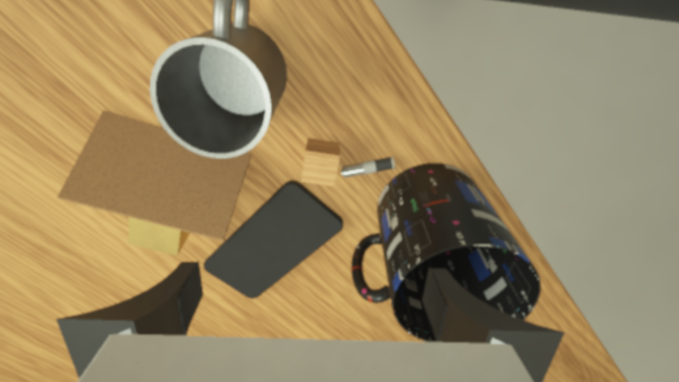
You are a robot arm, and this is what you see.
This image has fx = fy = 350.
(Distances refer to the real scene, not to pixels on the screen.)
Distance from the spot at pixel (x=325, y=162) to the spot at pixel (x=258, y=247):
124mm
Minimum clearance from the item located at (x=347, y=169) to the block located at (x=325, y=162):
5mm
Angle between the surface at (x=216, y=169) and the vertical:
37°
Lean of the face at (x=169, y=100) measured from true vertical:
0°
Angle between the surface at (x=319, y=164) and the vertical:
90°
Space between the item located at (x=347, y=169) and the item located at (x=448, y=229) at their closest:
10mm
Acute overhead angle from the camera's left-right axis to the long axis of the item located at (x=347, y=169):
12°
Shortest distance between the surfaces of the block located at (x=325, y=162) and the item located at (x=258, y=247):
15mm
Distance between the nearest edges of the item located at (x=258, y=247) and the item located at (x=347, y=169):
33mm
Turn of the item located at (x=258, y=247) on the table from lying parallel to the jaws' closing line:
48°
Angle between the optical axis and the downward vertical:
30°
